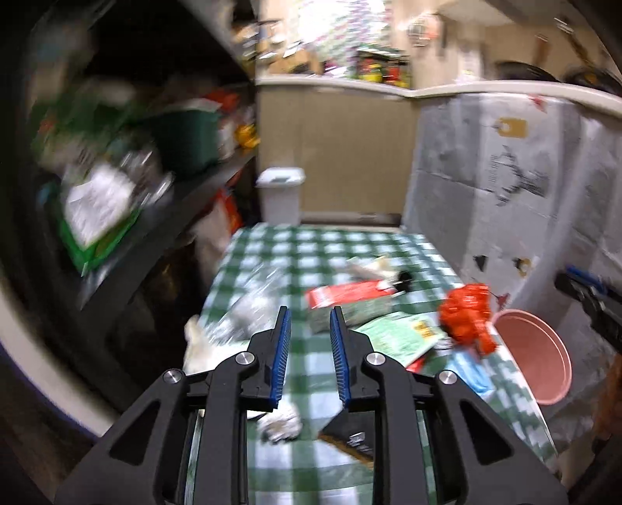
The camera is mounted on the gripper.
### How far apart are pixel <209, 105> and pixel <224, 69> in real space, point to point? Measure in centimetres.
38.4 cm

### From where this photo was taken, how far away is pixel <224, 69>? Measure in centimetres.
63.4 cm

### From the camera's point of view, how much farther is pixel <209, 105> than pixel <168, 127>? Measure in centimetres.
7.0 cm

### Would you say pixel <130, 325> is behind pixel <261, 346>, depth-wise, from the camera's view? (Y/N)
Y

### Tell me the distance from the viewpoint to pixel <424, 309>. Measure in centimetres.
35.7 cm

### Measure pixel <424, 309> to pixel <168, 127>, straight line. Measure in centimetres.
58.7 cm

